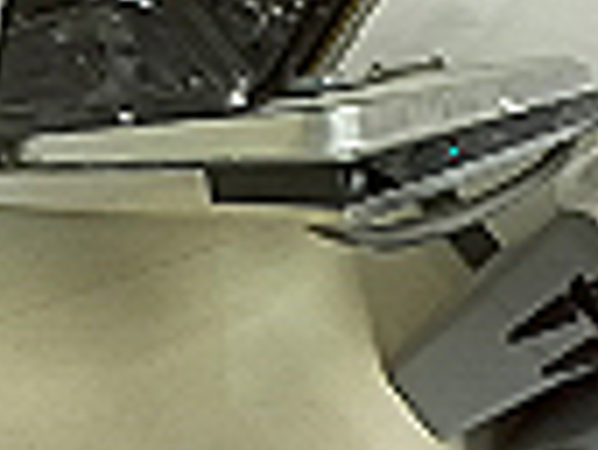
Which one's nearer, the spot at pixel column 397, row 116 or the spot at pixel column 45, row 270? Tell me briefly.
the spot at pixel column 397, row 116

distance camera the spot at pixel column 580, row 179
Answer in cm. Answer in a sentence.
The camera is 99.5 cm from the spot at pixel column 580, row 179.

Estimate the distance between the camera and the spot at pixel column 109, row 333. Answer in cm. Answer in a sentence.
The camera is 107.5 cm from the spot at pixel column 109, row 333.

